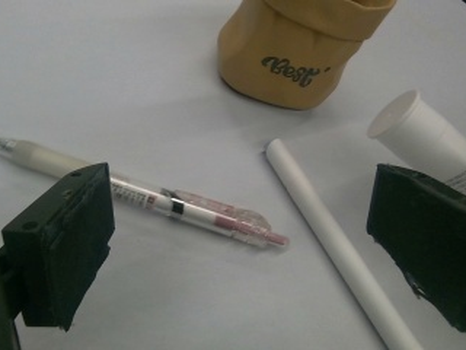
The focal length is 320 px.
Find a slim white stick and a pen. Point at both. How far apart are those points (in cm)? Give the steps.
Slim white stick: pixel (389, 324), depth ≈ 14.3 cm
Pen: pixel (213, 215), depth ≈ 15.0 cm
Gap in the image plane ≈ 9.4 cm
Depth gap = 15.0 − 14.3 = 0.7 cm
Straight-line distance = √(gap in the image plane² + depth gap²) = √(9.4² + 0.7²) = 9.4 cm
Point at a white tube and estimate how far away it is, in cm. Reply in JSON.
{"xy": [408, 127], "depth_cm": 13.1}
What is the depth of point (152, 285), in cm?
13.4
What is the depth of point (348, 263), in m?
0.154
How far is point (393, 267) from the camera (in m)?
0.170
